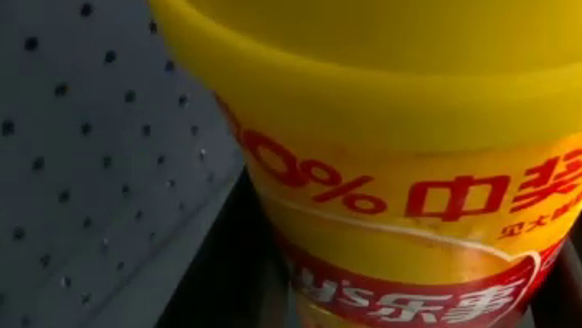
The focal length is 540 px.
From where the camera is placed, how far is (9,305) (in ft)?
0.93

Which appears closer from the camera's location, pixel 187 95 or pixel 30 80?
pixel 30 80

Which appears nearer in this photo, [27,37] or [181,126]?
[27,37]

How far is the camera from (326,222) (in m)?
0.07

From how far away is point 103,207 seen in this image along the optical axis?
0.998 feet

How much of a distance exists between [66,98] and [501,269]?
0.759ft

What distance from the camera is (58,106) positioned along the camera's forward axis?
10.06 inches

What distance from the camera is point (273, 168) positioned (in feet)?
0.21

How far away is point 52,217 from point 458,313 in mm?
247

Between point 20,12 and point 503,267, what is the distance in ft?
0.71

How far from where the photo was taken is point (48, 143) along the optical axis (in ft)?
0.85

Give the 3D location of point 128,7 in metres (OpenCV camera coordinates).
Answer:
(-0.073, -0.071, 0.260)

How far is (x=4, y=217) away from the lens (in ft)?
0.85

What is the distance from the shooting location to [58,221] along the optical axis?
0.28 m

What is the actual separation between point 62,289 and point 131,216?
5.1 cm

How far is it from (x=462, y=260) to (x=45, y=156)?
9.32 inches

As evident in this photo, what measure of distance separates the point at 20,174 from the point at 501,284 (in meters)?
0.24

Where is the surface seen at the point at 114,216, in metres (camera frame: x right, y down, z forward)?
(-0.095, 0.029, 0.313)

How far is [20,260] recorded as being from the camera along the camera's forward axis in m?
0.28

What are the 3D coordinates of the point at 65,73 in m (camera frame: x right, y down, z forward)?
(-0.097, -0.039, 0.251)

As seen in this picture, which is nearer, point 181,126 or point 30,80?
point 30,80
